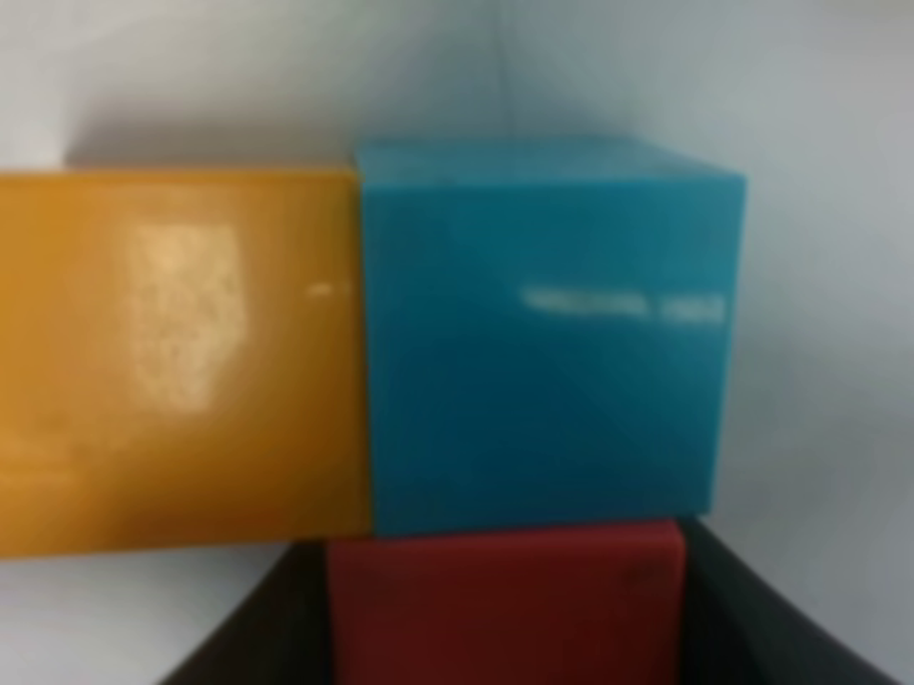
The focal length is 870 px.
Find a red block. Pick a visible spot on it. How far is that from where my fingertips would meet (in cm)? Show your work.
Where the fingertips would meet: at (478, 560), depth ~ 12.0 cm
Red block: at (557, 605), depth ~ 11.0 cm
Ahead = object depth - fingertip depth = 11.0 - 12.0 = -1.0 cm
Right of the fingertips ~ 1.0 cm
Down from the fingertips ~ 0.3 cm
Distance = sqrt(ahead**2 + right**2 + down**2) = sqrt((-1.0)**2 + 1.0**2 + 0.3**2) = 1.4 cm
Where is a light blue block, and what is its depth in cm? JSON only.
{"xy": [550, 278], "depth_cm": 9.7}
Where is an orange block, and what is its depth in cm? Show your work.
Pixel: (182, 384)
Edges: (170, 173), (185, 543)
Size in the image = sqrt((185 - 170)**2 + (543 - 173)**2) = 370 px
Actual size ~ 4.3 cm
Depth = focal length * actual size / size in the image = 870 * 4.3 / 370 = 10.1 cm
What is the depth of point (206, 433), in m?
0.10
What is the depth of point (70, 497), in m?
0.10
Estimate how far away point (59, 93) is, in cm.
11.5
